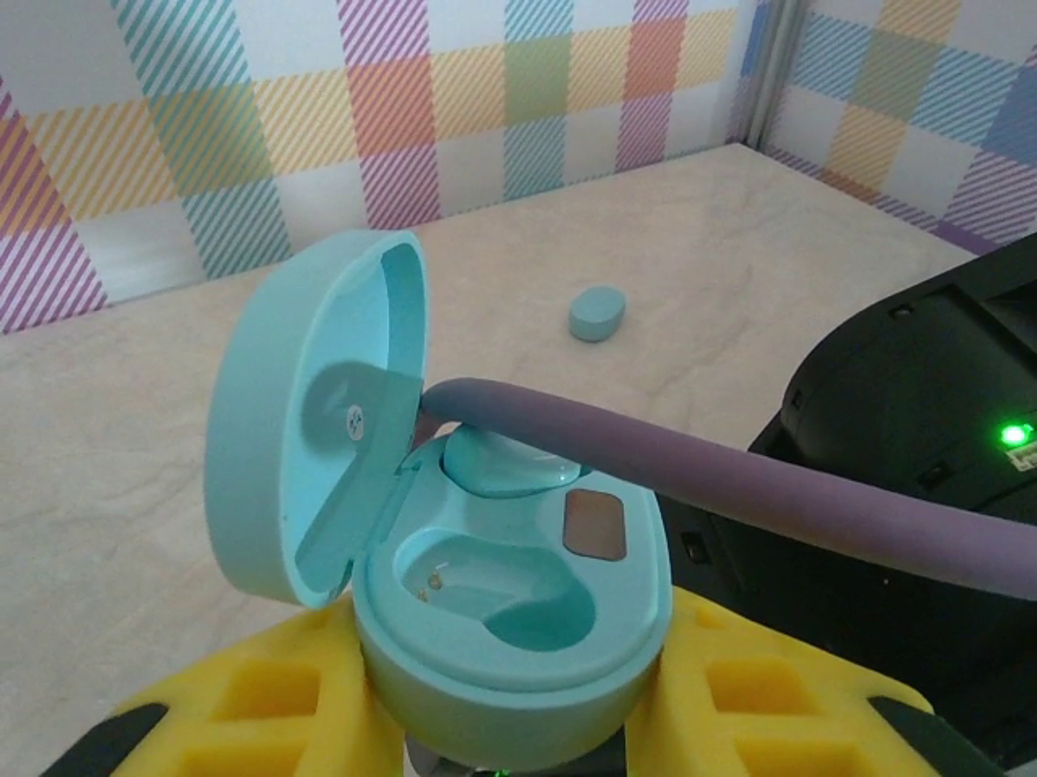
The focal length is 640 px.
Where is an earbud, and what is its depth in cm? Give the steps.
Position in the image: (491, 465)
Opposite edges: (445, 451), (554, 487)
Apparent size = √((554 − 445)² + (487 − 451)²) = 115 px
True size ≈ 1.7 cm
Distance from the camera = focal length × true size / apparent size = 640 × 1.7 / 115 = 9.5 cm
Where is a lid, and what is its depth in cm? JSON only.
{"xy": [311, 468], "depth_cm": 8.4}
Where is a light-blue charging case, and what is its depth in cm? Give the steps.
Position in the image: (495, 643)
Opposite edges: (240, 320), (617, 728)
Apparent size = √((617 − 240)² + (728 − 320)²) = 556 px
True size ≈ 5.8 cm
Distance from the camera = focal length × true size / apparent size = 640 × 5.8 / 556 = 6.7 cm
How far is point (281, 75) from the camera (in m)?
0.567
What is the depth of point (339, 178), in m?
0.650
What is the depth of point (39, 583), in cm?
37.6
